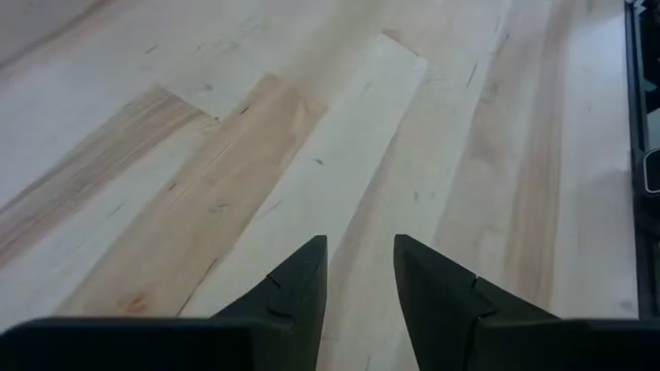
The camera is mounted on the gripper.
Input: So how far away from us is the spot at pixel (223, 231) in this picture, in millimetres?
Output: That's 158 mm.
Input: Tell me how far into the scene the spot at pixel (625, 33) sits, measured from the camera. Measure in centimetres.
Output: The spot at pixel (625, 33) sits about 37.4 cm away.
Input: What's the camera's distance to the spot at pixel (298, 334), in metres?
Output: 0.059 m or so.
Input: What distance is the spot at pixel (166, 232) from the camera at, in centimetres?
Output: Somewhere near 15.1 cm.
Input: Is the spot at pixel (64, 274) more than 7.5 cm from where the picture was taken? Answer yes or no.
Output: yes
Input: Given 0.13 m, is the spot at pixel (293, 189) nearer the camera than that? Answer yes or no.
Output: no
